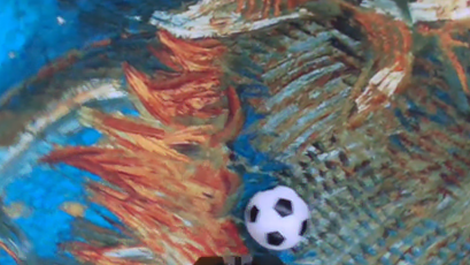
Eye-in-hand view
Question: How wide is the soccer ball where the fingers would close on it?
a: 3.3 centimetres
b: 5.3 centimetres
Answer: a: 3.3 centimetres

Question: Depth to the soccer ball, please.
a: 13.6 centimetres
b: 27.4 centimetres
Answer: b: 27.4 centimetres

